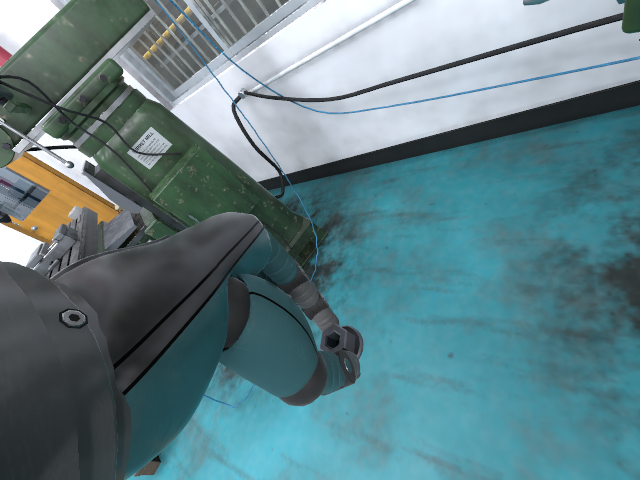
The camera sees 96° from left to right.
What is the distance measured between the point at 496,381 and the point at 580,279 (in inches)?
19.77

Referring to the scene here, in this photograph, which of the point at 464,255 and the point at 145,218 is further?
the point at 145,218

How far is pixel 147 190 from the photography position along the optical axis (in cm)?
140.2

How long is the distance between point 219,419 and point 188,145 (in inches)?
60.97

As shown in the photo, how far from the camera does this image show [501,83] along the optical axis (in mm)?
1428

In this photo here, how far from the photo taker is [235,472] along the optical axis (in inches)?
57.89

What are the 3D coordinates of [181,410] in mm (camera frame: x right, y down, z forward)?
(-30, 36, 62)

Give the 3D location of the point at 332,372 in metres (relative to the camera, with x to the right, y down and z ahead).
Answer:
(0.005, 0.056, 0.124)

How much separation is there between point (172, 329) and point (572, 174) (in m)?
1.76

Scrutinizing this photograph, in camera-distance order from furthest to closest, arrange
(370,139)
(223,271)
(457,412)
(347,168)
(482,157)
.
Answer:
(347,168)
(370,139)
(482,157)
(457,412)
(223,271)

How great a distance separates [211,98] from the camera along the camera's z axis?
209.0 cm

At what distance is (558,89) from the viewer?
137.6cm

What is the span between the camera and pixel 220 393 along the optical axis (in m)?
1.81

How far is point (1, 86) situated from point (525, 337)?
2094 millimetres

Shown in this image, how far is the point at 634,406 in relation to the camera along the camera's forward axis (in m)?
0.86

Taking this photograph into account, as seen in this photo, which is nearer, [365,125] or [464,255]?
[464,255]

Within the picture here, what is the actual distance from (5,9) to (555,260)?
3.58 m

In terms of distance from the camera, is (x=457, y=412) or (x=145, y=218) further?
(x=145, y=218)

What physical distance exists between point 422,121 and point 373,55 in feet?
1.57

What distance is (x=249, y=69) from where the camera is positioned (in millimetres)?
1790

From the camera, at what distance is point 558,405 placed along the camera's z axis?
0.95 m

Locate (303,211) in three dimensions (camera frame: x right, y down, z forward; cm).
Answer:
(-13.4, -23.2, 236.5)

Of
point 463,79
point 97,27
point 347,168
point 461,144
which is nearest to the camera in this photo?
point 97,27
